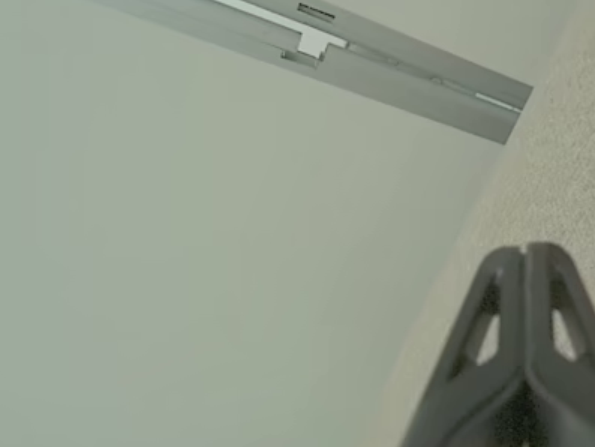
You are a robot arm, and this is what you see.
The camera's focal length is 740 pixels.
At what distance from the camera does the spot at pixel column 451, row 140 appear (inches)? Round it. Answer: 28 in
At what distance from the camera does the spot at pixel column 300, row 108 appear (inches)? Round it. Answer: 28 in
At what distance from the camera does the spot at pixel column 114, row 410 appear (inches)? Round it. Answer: 36 in
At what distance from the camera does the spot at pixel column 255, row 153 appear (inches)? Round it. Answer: 29 in
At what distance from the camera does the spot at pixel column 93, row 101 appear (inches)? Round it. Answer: 29 in
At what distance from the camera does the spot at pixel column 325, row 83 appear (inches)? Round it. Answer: 28 in
